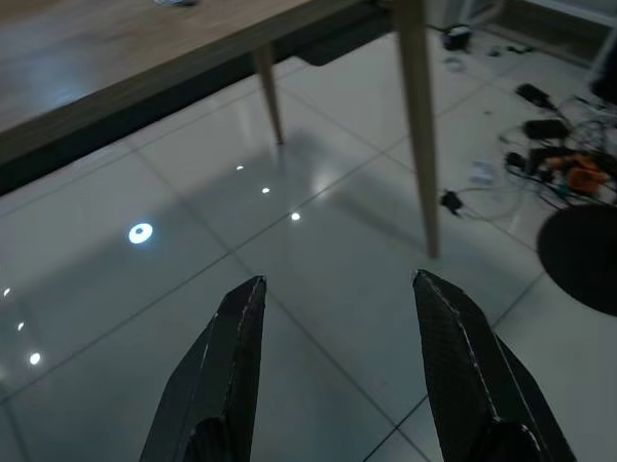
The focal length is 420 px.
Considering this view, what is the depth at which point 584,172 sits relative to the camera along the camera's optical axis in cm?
110.3

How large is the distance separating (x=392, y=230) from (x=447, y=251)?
0.473 feet

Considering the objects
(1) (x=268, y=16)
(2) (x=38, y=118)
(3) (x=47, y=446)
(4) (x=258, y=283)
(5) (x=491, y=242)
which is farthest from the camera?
(5) (x=491, y=242)

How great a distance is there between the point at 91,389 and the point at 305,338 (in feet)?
1.475

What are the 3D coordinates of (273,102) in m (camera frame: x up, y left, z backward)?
(0.359, 0.098, -1.172)

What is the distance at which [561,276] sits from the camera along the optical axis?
956 mm

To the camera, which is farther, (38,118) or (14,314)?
(14,314)

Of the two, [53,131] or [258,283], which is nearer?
[258,283]

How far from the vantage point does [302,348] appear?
0.886 metres

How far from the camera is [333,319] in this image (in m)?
0.923

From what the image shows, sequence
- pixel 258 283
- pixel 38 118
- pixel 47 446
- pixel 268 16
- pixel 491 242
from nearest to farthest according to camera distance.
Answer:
pixel 258 283
pixel 38 118
pixel 268 16
pixel 47 446
pixel 491 242

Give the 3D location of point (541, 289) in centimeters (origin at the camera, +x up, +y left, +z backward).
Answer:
(-13.1, -52.6, -94.7)

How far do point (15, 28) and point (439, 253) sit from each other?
35.80 inches

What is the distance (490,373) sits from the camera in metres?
0.073

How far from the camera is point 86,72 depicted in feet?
0.918

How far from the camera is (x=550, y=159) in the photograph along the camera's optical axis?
3.866ft

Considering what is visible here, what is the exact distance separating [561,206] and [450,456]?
120.2 centimetres

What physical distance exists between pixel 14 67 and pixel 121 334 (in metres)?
0.741

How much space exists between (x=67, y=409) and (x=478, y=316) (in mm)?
962

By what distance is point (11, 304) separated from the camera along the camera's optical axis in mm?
974

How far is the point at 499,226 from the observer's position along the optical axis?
107.0 cm

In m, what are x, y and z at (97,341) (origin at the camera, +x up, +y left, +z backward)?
(-0.241, 0.460, -0.908)

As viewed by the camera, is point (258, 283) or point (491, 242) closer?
point (258, 283)
